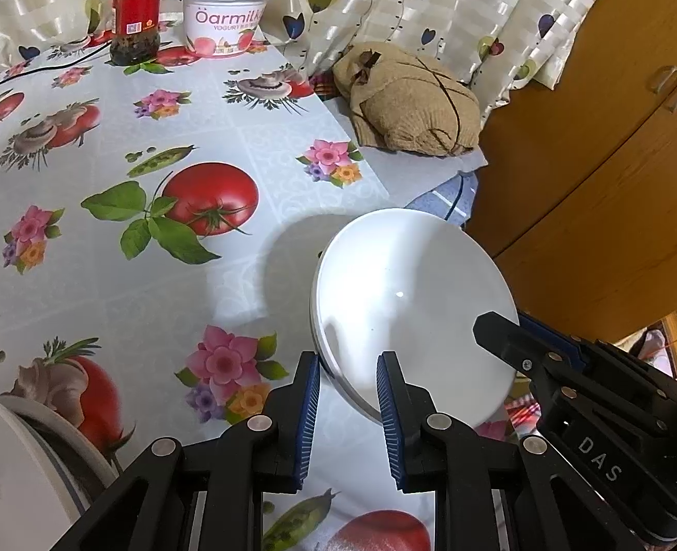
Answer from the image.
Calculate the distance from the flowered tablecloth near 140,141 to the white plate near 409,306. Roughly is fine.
9 inches
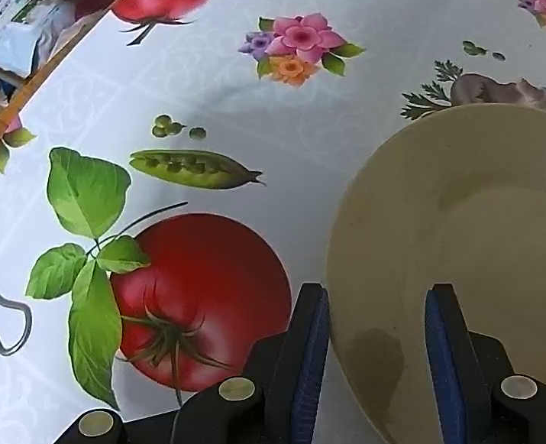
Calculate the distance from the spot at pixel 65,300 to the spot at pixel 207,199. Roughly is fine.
3 inches
